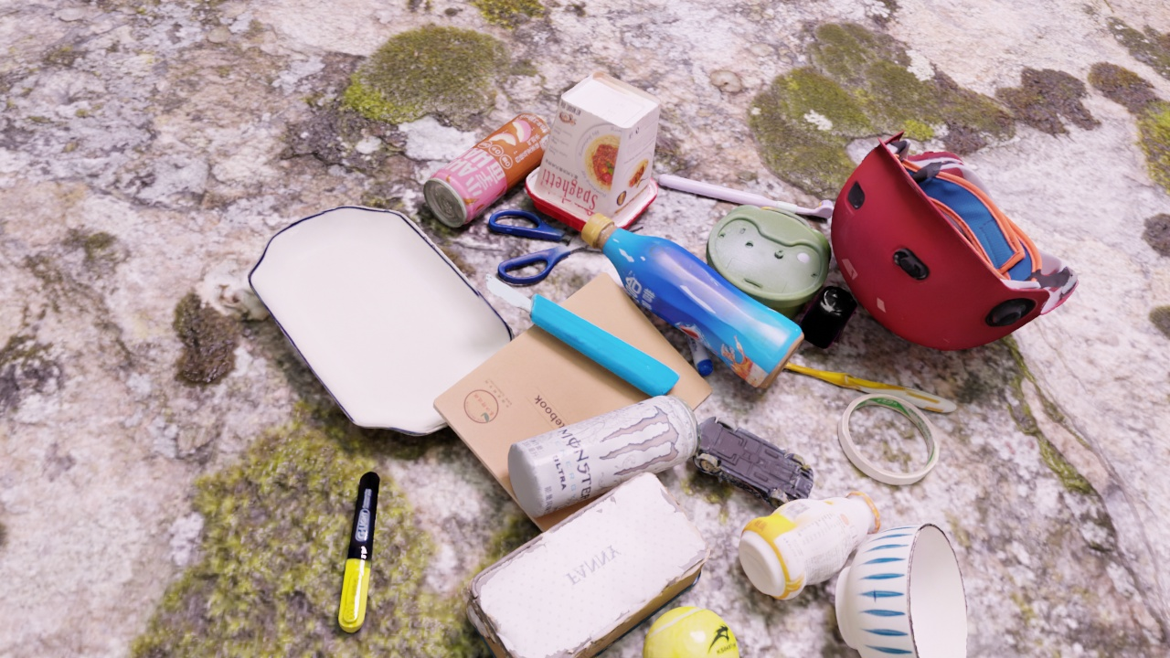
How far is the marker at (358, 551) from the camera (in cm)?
62.0
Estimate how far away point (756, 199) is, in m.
0.893
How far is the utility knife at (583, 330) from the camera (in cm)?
71.1
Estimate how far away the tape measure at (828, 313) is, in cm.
78.2
